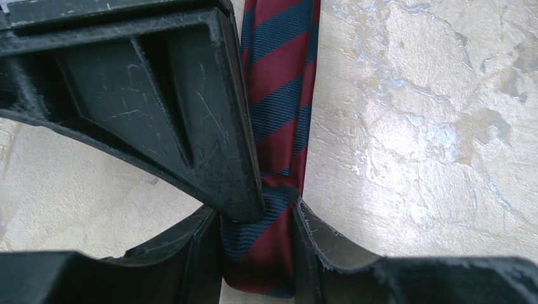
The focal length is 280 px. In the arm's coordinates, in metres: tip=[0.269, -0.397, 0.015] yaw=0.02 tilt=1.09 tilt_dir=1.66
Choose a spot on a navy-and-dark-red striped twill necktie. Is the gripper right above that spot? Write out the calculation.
Navy-and-dark-red striped twill necktie: at (281, 21)
Going straight down, the gripper lands at: (261, 199)
Error right in the picture ≈ 0.013 m
Error up in the picture ≈ 0.106 m
Picture right, in the arm's axes = (cos(yaw), sin(yaw)) = (cos(0.02), sin(0.02)) = (1.000, 0.020)
Picture up, in the arm's axes = (-sin(yaw), cos(yaw)) = (-0.020, 1.000)
Move = error right × picture right + error up × picture up = 0.013 × (1.000, 0.020) + 0.106 × (-0.020, 1.000) = (0.011, 0.106) m
New position = tip + move = (0.269, -0.397) + (0.011, 0.106) = (0.280, -0.291) m
Length of the move = √(0.011² + 0.106²) = 0.107 m
Lined up (within 0.02 m)? 0.107 ≥ 0.02, so no
